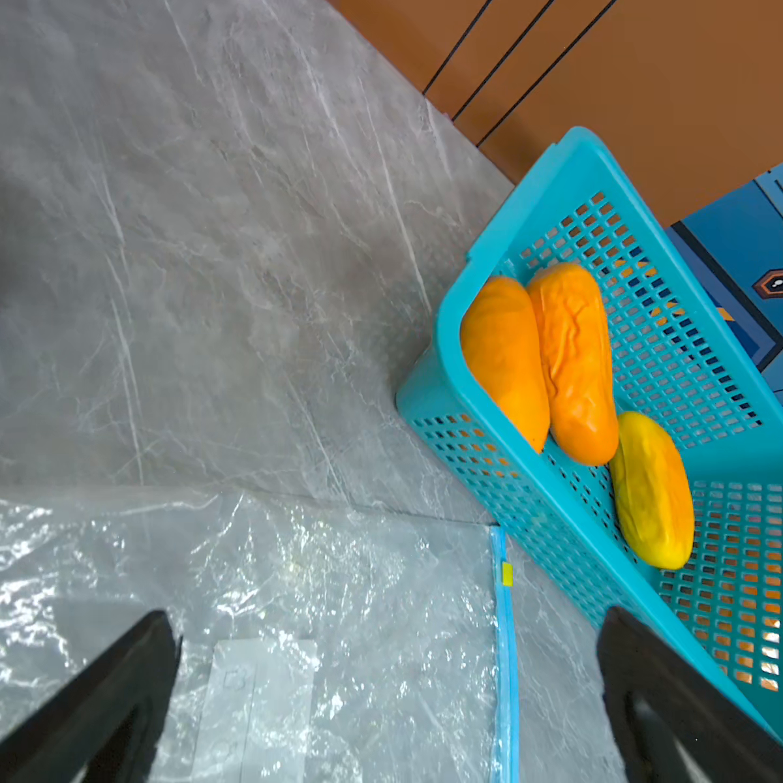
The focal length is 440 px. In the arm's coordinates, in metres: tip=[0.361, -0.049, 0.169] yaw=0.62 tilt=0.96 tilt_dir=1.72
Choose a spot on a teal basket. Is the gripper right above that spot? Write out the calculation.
Teal basket: at (731, 610)
Going straight down, the gripper lands at: (221, 590)
Gap right in the image ~ 0.367 m
Gap up in the image ~ -0.024 m
Image right, in the arm's axes = (cos(yaw), sin(yaw)) = (cos(0.62), sin(0.62)) = (0.814, 0.581)
Image up, in the arm's axes = (-sin(yaw), cos(yaw)) = (-0.581, 0.814)
Move = gap right * image right + gap up * image up = 0.367 * (0.814, 0.581) + (-0.024) * (-0.581, 0.814) = (0.313, 0.194) m
Target = tip + move = (0.361, -0.049) + (0.313, 0.194) = (0.674, 0.145) m
Length of the move = sqrt(0.313**2 + 0.194**2) = 0.368 m
Lined up (within 0.02 m)? 0.368 >= 0.02, so no
